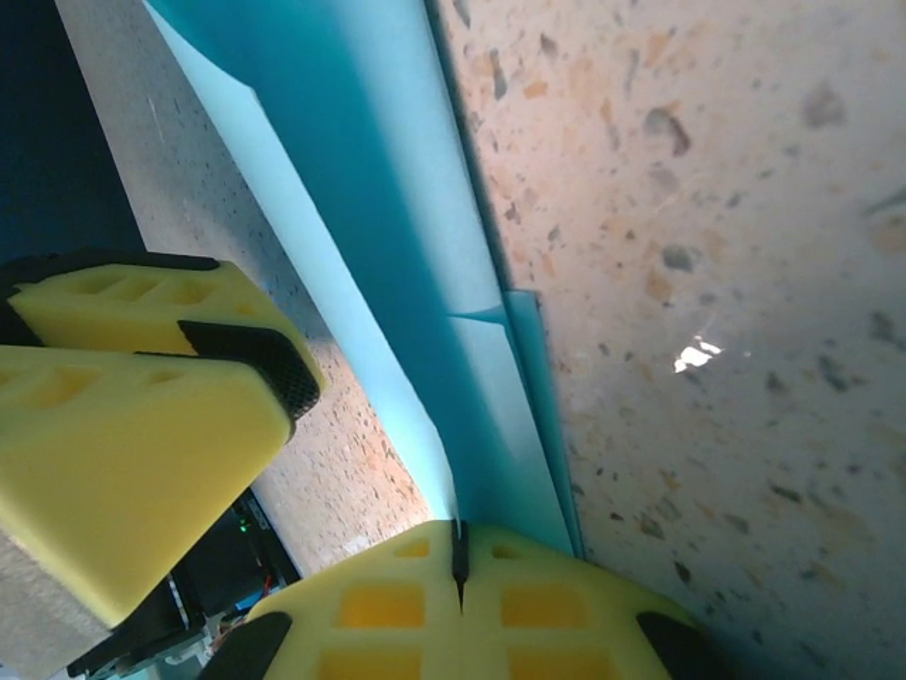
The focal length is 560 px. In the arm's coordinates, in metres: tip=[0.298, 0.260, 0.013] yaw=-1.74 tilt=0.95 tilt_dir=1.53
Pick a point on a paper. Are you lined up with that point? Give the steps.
Paper: pixel (384, 213)
Spot straight below the gripper: (497, 530)
Gap right in the image ≈ -0.018 m
Gap up in the image ≈ 0.053 m
Image right, in the arm's axes = (cos(yaw), sin(yaw)) = (cos(-1.74), sin(-1.74)) = (-0.168, -0.986)
Image up, in the arm's axes = (-sin(yaw), cos(yaw)) = (0.986, -0.168)
Move = gap right × image right + gap up × image up = -0.018 × (-0.168, -0.986) + 0.053 × (0.986, -0.168) = (0.055, 0.009) m
Goal = tip + move = (0.298, 0.260) + (0.055, 0.009) = (0.353, 0.269) m
Length of the move = √(0.055² + 0.009²) = 0.056 m
Lined up (within 0.02 m)? 0.056 ≥ 0.02, so no
